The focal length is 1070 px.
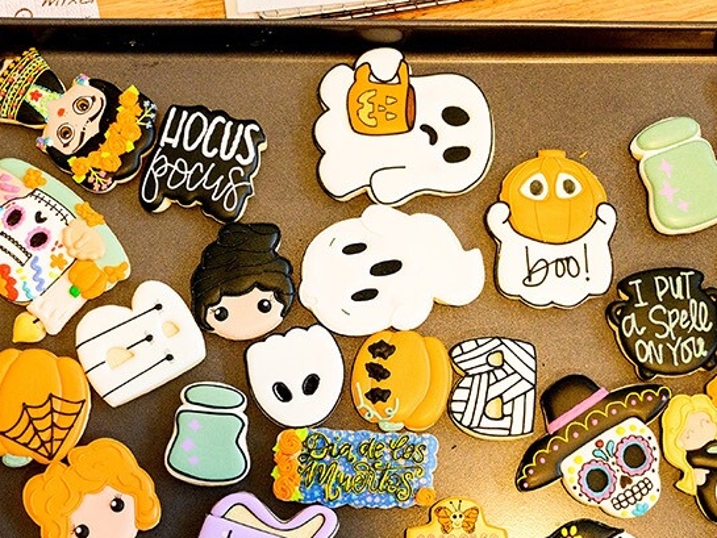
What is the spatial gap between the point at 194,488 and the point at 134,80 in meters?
0.29

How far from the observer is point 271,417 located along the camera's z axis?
741 millimetres

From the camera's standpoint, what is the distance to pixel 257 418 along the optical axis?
744mm

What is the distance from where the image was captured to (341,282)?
0.75m

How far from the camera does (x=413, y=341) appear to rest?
0.74 meters

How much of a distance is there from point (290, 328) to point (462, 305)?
122 millimetres

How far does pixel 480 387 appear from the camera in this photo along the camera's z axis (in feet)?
2.41

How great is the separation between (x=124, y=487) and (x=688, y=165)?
1.48 ft

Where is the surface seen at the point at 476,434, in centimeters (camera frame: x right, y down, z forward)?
(8, 12, 74)

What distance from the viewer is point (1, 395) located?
2.41 ft

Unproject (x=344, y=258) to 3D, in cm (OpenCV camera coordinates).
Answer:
(-1, -1, 75)

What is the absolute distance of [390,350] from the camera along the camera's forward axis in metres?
0.74

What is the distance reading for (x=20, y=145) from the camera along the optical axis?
786 mm

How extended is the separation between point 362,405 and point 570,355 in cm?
15

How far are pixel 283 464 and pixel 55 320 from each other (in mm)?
188

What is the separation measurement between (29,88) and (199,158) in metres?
0.13

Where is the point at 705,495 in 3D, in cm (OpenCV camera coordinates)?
(24, 16, 72)

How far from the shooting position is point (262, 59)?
791mm
